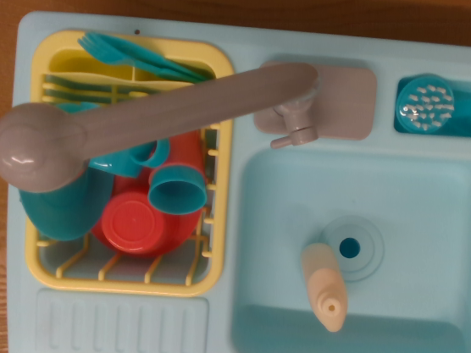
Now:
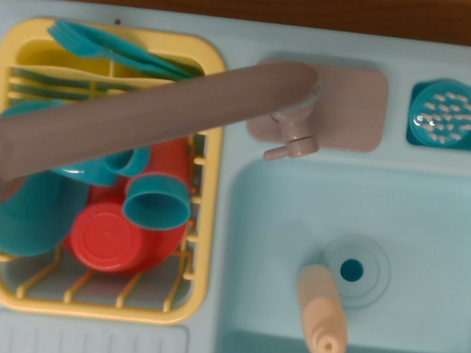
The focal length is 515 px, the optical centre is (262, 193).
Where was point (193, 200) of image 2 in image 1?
[208, 187]
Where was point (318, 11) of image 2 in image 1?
[312, 15]
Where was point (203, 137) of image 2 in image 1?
[215, 131]
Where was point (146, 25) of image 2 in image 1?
[162, 34]
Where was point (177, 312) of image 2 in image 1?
[198, 286]
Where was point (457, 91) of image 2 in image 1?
[436, 84]
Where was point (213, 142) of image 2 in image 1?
[224, 135]
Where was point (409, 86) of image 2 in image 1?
[395, 81]
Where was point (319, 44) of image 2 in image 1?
[315, 46]
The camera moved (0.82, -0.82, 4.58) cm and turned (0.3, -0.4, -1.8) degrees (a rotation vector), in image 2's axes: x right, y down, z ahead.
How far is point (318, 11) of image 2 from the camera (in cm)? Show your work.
In image 1: (312, 15)
Lens distortion: small
With the camera's turn undone = (312, 15) rotated by (-0.3, 0.4, 1.8) degrees = (321, 20)
Parallax in y = 20 - 11 = 9 px, too small to triangulate
Depth ≈ 41.4 cm
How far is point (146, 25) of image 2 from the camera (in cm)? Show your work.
In image 1: (162, 34)
Lens distortion: small
With the camera's turn undone = (162, 34) rotated by (-0.3, 0.4, 1.8) degrees = (171, 34)
Parallax in x = 171 - 146 = 25 px
Pixels from centre = 171 - 262 = -91 px
Depth = (focal length * move right - pixels from centre * move ahead) / parallax = (515 * 0.82 - (-91) * 4.58) / 25 = (422.3 - (-416.78)) / 25 = 839.08 / 25 = 33.6 cm
